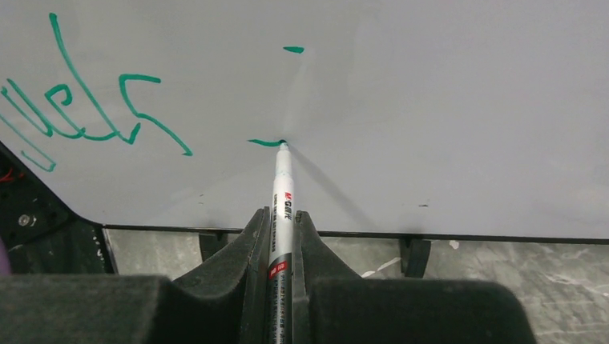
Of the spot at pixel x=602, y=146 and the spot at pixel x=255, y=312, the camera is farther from the spot at pixel x=602, y=146.
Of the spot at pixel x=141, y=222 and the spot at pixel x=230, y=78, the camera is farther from the spot at pixel x=141, y=222.
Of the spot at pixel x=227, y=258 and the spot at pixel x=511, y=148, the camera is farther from the spot at pixel x=511, y=148.
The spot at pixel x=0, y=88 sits 176 mm from the camera.
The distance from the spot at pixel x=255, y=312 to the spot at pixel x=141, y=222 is 211 mm.
